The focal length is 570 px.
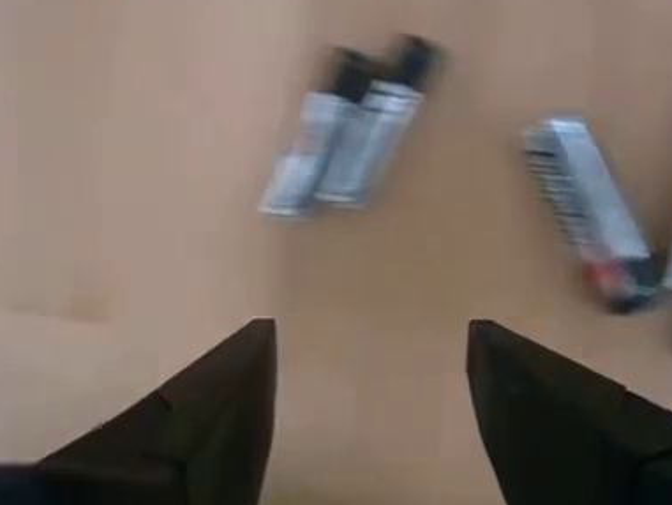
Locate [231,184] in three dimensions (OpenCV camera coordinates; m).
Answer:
(-0.026, -0.017, 0.144)

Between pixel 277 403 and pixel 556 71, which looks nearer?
pixel 556 71

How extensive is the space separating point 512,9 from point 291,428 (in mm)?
119

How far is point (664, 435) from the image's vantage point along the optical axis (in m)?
0.063

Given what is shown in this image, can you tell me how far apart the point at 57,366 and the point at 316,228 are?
8.2 centimetres

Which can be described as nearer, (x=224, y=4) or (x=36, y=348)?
(x=224, y=4)

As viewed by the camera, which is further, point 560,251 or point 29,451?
point 29,451

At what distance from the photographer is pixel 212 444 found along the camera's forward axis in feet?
0.203

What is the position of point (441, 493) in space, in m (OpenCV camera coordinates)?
(0.029, 0.065, 0.155)

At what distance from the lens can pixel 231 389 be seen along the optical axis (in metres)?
0.073

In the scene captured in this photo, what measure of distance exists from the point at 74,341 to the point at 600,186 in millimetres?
139

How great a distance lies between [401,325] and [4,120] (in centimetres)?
11.5

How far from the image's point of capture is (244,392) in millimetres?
74

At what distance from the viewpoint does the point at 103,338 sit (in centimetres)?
15.5

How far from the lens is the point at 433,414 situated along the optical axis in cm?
15.1

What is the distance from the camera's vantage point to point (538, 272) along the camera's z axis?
0.142 m

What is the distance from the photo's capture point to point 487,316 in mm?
145

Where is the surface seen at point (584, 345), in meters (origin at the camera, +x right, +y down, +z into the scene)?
(0.063, 0.023, 0.144)

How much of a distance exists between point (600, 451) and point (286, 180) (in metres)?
0.091

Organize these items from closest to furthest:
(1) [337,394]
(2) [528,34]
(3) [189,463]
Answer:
1. (3) [189,463]
2. (2) [528,34]
3. (1) [337,394]

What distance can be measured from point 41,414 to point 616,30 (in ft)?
0.588

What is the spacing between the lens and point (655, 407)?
0.070 m

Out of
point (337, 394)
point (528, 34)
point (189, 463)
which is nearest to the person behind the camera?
point (189, 463)
